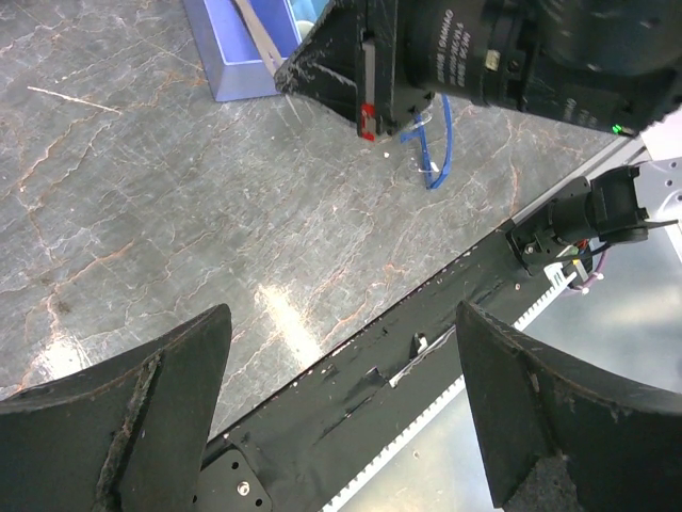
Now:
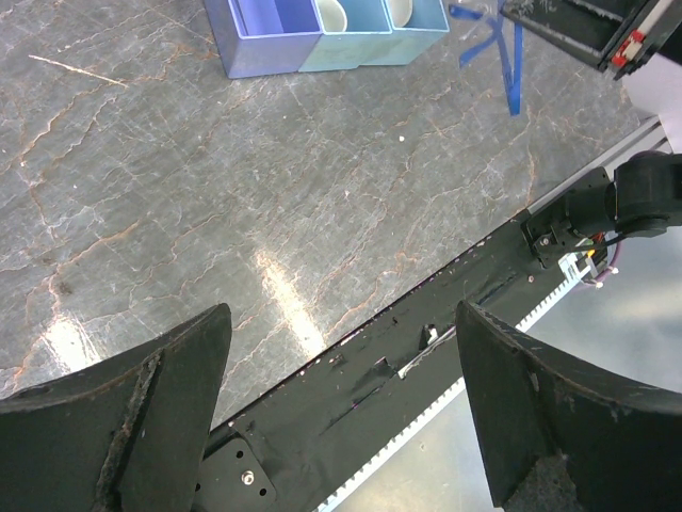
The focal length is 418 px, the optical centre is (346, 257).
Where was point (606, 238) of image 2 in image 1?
[591, 246]
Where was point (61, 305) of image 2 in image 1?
[59, 324]
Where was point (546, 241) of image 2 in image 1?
[530, 249]
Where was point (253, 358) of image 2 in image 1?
[246, 371]
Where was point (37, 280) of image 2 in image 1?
[36, 299]
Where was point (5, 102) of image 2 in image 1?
[5, 132]
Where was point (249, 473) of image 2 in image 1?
[245, 483]
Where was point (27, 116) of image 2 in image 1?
[26, 144]
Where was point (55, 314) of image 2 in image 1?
[54, 332]
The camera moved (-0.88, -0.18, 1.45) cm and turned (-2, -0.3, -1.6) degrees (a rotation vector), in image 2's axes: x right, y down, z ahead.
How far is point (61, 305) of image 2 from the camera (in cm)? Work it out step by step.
Same point in image 1: (59, 324)
Lens distortion: small
Without the rotation = (59, 324) rotated by (2, 0.3, 1.6) degrees = (62, 301)
Shift in y = 301 - 305 = -4 px, too small to triangulate
Estimated depth ~ 31.5 cm
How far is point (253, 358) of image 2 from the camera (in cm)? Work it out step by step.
Same point in image 1: (246, 371)
Lens distortion: small
Without the rotation = (246, 371) rotated by (2, 0.3, 1.6) degrees = (246, 353)
Shift in x = 246 - 253 = -7 px, too small to triangulate
Estimated depth ~ 37.4 cm
